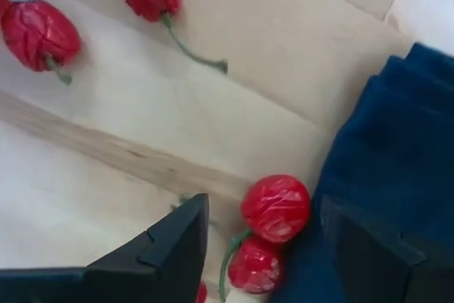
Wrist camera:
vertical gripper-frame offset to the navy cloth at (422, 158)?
Up: 16 mm.
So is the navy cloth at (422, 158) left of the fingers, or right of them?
Right.
